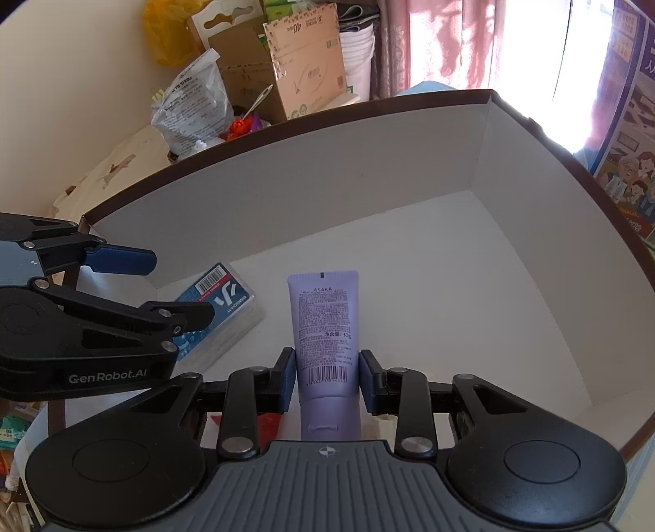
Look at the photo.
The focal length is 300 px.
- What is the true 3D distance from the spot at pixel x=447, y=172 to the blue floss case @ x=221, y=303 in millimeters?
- 222mm.
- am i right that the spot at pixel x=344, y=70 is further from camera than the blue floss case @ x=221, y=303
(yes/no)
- Yes.
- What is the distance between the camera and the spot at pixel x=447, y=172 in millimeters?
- 250mm.
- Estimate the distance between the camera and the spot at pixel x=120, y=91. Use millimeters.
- 940mm.
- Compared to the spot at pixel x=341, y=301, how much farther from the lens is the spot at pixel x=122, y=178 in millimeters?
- 796mm.
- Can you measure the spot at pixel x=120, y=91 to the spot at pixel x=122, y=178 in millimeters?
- 484mm.
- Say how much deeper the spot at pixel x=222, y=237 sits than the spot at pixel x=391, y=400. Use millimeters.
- 149mm.
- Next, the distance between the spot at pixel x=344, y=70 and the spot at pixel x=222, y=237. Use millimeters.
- 1179mm.
